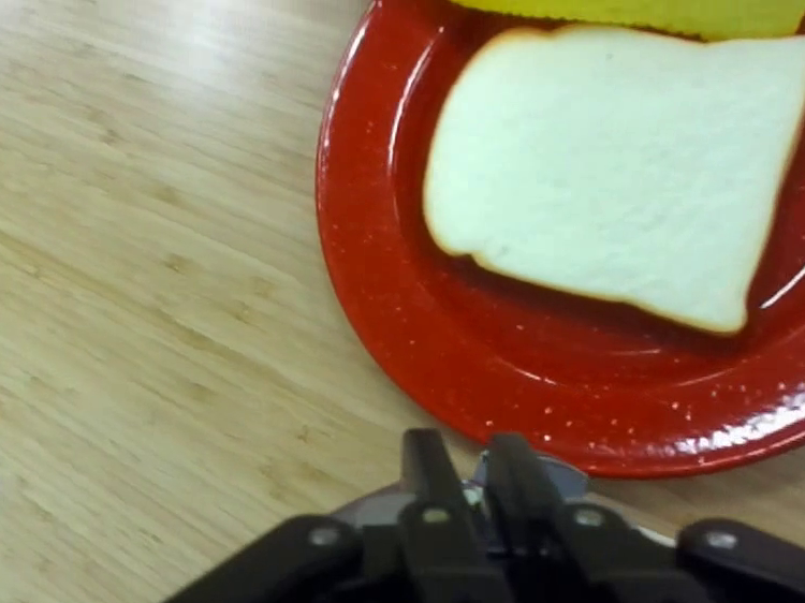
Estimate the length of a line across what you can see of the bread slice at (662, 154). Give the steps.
Physical size ≈ 13.3 cm
Edge pixels: (447, 96), (780, 187)
Apparent size = √((780 - 447)² + (187 - 96)²) = 345 px
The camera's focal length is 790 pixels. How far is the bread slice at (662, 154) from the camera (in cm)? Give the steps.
Distance from the camera = focal length · physical size / apparent size = 790 · 13.3 / 345 = 30.5 cm
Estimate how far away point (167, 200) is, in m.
0.41
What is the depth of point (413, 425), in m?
0.35
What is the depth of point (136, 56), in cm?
42.7
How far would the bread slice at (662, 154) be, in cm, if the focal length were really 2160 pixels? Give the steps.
Distance from the camera = focal length · physical size / apparent size = 2160 · 13.3 / 345 = 83.3 cm
